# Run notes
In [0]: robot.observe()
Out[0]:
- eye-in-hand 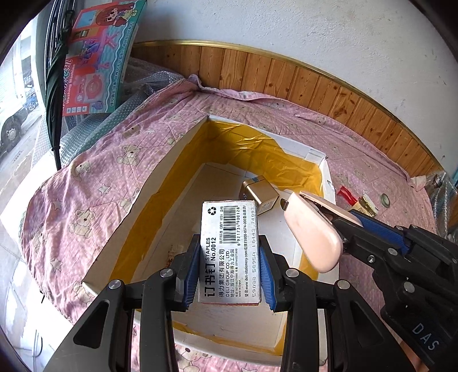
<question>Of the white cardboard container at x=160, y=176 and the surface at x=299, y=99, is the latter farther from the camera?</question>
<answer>yes</answer>
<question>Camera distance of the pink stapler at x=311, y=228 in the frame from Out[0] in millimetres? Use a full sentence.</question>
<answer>The distance from the camera to the pink stapler at x=311, y=228 in the frame from Out[0] is 92mm.</answer>
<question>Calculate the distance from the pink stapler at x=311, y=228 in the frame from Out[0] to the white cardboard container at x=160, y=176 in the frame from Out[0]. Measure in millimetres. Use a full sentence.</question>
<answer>As the crow flies, the pink stapler at x=311, y=228 in the frame from Out[0] to the white cardboard container at x=160, y=176 in the frame from Out[0] is 183mm.</answer>
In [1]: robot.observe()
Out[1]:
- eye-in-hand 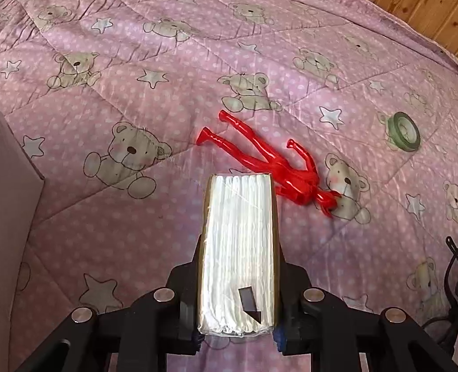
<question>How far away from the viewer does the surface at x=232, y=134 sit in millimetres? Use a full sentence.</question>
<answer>The distance between the lens and the surface at x=232, y=134 is 220mm.</answer>
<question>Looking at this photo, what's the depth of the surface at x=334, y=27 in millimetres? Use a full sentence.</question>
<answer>In camera coordinates, the surface at x=334, y=27 has a depth of 365mm.</answer>
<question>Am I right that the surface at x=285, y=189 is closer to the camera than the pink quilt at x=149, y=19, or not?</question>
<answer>yes</answer>
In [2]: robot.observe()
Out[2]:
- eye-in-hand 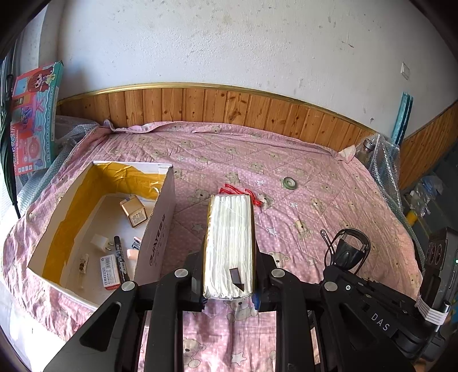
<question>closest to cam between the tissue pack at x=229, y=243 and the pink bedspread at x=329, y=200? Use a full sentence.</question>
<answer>Comparing how far the tissue pack at x=229, y=243 and the pink bedspread at x=329, y=200 are from the camera, the nearer is the tissue pack.</answer>
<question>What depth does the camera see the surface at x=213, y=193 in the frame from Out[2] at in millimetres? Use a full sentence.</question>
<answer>Looking through the camera, the surface at x=213, y=193 in the frame from Out[2] is about 484mm away.</answer>
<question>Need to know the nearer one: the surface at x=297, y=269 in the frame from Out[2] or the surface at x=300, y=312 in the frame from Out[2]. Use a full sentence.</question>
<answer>Of the surface at x=297, y=269 in the frame from Out[2] and the surface at x=300, y=312 in the frame from Out[2], the one in front from the camera's view is the surface at x=300, y=312 in the frame from Out[2].</answer>
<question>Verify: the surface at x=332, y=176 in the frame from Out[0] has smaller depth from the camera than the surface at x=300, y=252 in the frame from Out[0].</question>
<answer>no</answer>
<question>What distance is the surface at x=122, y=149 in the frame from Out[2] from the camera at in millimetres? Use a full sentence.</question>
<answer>Measured from the camera, the surface at x=122, y=149 in the frame from Out[2] is 572mm away.</answer>
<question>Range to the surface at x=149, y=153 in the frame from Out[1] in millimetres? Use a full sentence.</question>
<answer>Measured from the camera, the surface at x=149, y=153 in the frame from Out[1] is 199mm away.</answer>
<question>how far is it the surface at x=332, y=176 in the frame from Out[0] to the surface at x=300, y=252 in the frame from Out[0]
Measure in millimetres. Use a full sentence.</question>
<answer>The distance of the surface at x=332, y=176 in the frame from Out[0] from the surface at x=300, y=252 in the frame from Out[0] is about 266mm.</answer>
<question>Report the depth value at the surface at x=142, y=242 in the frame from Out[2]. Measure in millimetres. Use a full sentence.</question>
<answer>In camera coordinates, the surface at x=142, y=242 in the frame from Out[2] has a depth of 210mm.</answer>
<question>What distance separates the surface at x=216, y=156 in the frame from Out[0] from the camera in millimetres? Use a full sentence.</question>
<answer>Measured from the camera, the surface at x=216, y=156 in the frame from Out[0] is 349mm away.</answer>
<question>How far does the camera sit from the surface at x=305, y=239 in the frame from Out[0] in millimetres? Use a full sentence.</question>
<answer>In camera coordinates, the surface at x=305, y=239 in the frame from Out[0] has a depth of 97mm.</answer>
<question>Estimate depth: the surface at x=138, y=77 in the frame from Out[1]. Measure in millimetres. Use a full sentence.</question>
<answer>The distance from the camera to the surface at x=138, y=77 in the frame from Out[1] is 230mm.</answer>
